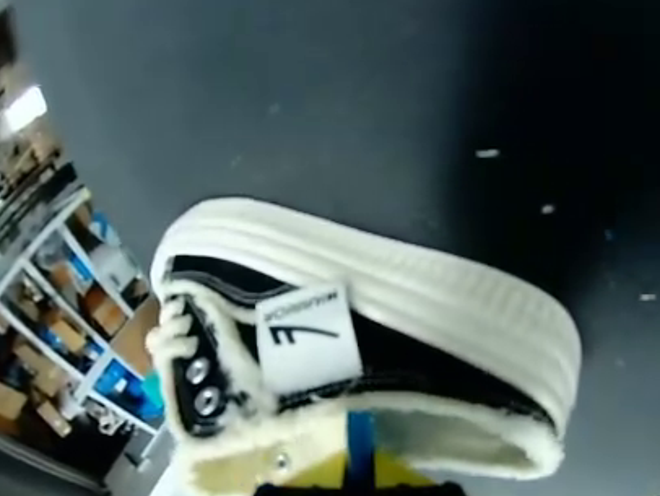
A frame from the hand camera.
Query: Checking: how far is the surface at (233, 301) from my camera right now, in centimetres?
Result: 14.4 cm or so.
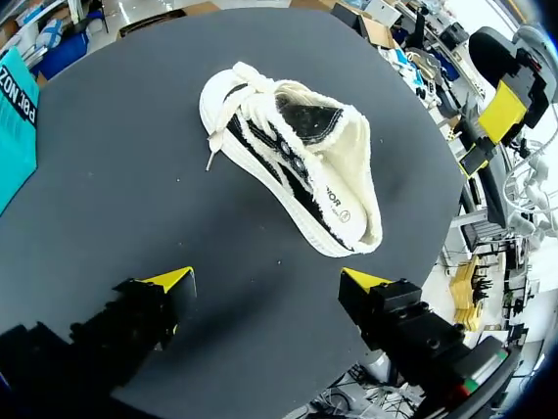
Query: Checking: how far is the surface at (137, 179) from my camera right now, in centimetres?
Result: 18.3 cm or so.
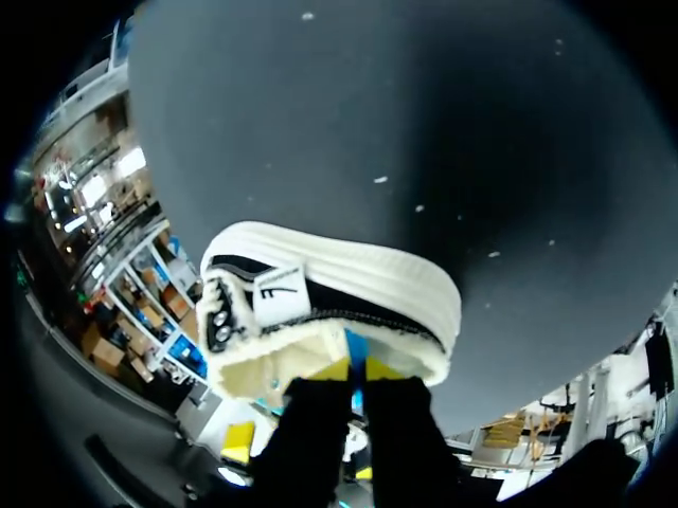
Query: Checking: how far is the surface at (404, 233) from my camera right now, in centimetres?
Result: 11.5 cm or so.
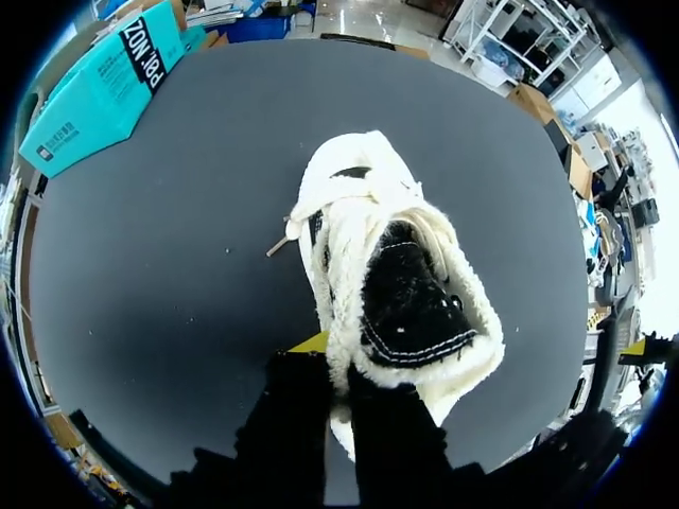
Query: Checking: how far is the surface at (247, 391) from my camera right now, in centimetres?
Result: 14.1 cm or so.
